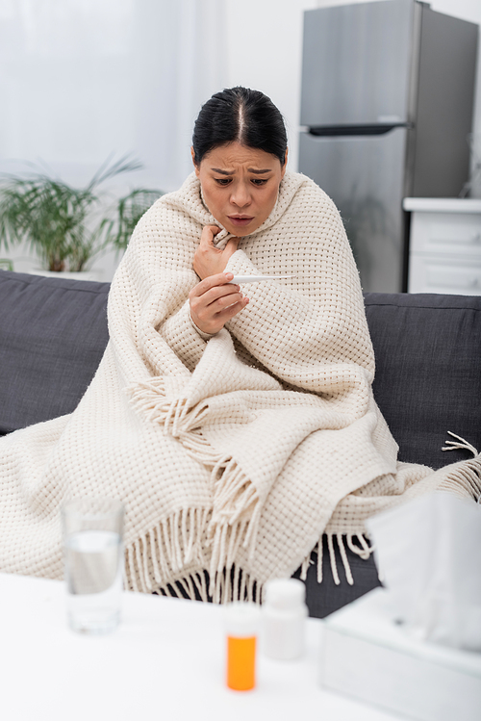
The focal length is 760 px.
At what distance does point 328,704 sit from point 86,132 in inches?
119

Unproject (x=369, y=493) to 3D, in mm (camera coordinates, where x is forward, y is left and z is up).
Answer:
(1214, -206, -211)

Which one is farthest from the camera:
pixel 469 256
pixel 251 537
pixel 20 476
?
pixel 469 256

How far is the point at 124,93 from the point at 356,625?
306 cm

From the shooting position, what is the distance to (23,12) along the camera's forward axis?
3.20 m

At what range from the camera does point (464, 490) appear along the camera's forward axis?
4.24 feet

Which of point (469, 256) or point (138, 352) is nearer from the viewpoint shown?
point (138, 352)

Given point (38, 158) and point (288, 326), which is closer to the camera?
point (288, 326)

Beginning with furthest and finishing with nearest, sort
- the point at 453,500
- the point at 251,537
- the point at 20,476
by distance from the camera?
the point at 20,476 → the point at 251,537 → the point at 453,500

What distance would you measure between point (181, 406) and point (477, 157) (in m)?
2.71

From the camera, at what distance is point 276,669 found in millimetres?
737

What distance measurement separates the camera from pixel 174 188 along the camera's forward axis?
3.47 meters

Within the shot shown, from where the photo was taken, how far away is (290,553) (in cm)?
114

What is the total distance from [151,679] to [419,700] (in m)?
0.25

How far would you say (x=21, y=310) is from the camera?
1.85m

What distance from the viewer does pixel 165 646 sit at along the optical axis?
775mm

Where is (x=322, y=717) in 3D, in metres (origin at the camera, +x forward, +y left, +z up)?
(0.67, -0.07, -0.31)

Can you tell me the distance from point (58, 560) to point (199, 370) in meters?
0.38

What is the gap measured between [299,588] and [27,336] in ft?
4.01

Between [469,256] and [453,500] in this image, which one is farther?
[469,256]

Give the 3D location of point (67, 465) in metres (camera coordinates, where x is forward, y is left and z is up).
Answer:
(1.23, 0.28, -0.17)

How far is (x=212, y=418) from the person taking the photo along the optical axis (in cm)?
128

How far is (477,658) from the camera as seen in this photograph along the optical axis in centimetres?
68
